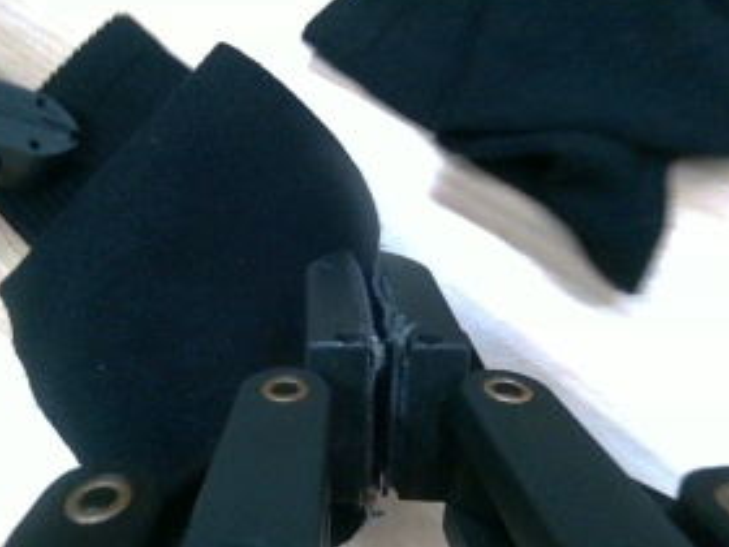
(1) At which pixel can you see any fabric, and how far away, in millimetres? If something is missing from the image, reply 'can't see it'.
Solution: (186, 225), 155 mm
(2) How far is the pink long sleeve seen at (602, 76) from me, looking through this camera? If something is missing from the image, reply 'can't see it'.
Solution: can't see it
